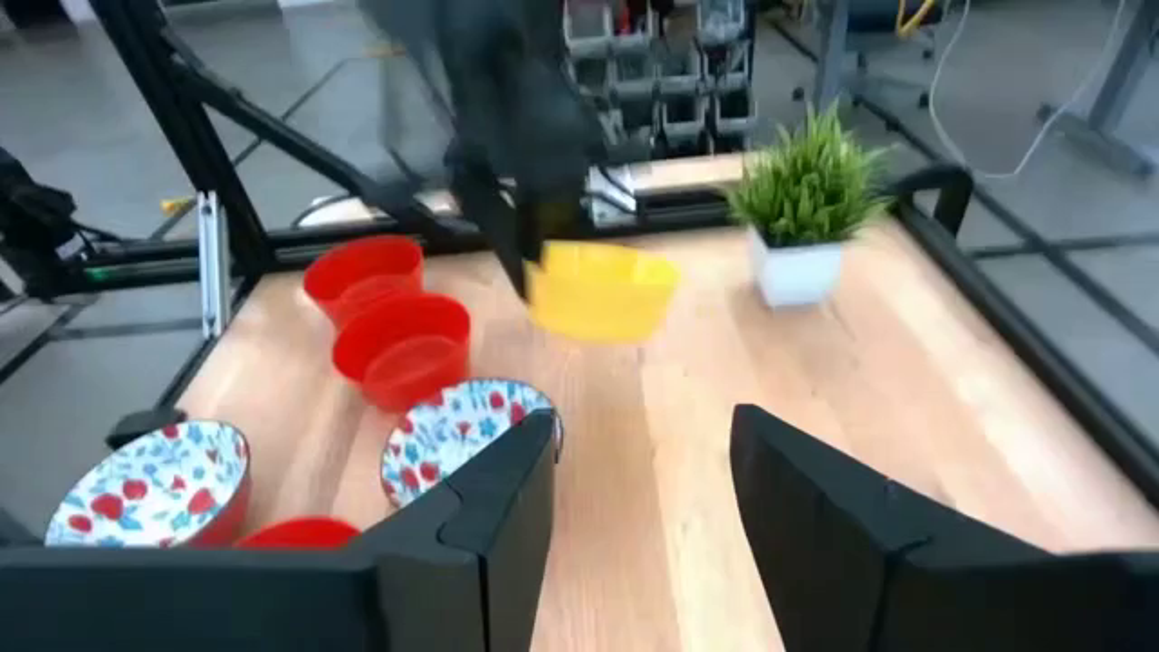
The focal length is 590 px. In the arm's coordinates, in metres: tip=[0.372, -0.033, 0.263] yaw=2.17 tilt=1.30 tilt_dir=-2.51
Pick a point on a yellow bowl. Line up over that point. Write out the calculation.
Yellow bowl: at (602, 287)
Spot straight below the gripper: below the image
Offset right in the image ~ -0.014 m
Offset up in the image ~ 0.246 m
Image right, in the arm's axes = (cos(yaw), sin(yaw)) = (cos(2.17), sin(2.17)) = (-0.564, 0.826)
Image up, in the arm's axes = (-sin(yaw), cos(yaw)) = (-0.826, -0.564)
Move = offset right * image right + offset up * image up = -0.014 * (-0.564, 0.826) + 0.246 * (-0.826, -0.564) = (-0.195, -0.150) m
Goal = tip + move = (0.372, -0.033) + (-0.195, -0.150) = (0.177, -0.183) m
Length of the move = sqrt((-0.195)**2 + (-0.150)**2) = 0.246 m
Lined up before the move (within 0.02 m)? 0.246 >= 0.02, so no
